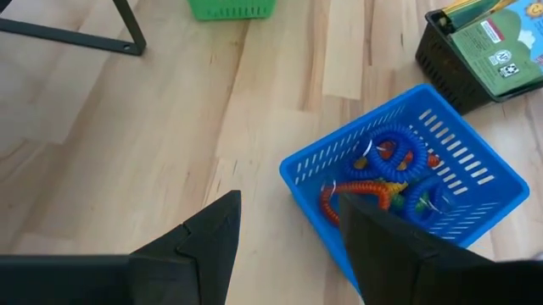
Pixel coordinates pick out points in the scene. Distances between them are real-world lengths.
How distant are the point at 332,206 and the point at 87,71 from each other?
0.279 metres

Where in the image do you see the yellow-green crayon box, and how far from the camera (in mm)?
(491,42), 245 mm

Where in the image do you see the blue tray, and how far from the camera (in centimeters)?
[475, 169], 22.3 centimeters

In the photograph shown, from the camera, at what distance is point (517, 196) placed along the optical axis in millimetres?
196

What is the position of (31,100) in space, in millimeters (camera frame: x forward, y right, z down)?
(265, -231, -52)

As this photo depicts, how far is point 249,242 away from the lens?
22.6 cm

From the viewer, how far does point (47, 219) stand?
0.731 feet

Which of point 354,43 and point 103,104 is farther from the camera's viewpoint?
point 354,43

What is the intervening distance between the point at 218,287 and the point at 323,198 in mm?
167

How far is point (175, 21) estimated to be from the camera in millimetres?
319

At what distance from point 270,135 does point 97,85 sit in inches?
7.17

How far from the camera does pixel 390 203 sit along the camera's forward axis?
0.728ft

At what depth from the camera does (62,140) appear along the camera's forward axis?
0.251 m

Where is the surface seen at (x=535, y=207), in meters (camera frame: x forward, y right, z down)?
(0.256, 0.250, 0.050)

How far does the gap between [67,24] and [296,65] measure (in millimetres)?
261

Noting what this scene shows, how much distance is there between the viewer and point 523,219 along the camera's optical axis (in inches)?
9.84

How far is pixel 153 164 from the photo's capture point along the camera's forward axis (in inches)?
9.75

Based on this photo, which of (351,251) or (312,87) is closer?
(351,251)

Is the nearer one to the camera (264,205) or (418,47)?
(264,205)
